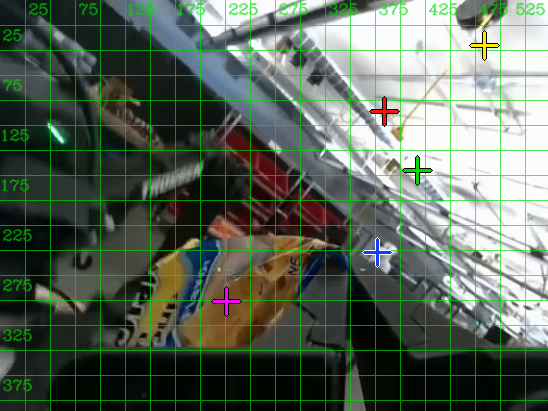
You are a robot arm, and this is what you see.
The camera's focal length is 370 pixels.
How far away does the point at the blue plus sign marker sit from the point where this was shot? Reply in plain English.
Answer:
I'd estimate 11.9ft.
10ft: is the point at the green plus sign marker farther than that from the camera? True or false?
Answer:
true
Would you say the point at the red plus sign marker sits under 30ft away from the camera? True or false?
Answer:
true
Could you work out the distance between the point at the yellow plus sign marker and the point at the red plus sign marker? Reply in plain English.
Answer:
Estimated: 6.3ft.
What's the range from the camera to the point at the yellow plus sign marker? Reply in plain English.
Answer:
Estimated at 9.2ft.
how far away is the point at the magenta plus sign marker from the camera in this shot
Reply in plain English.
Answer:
0.4ft or so.
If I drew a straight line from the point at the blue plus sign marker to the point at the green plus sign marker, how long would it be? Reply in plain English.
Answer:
About 6.7ft, straight-line.
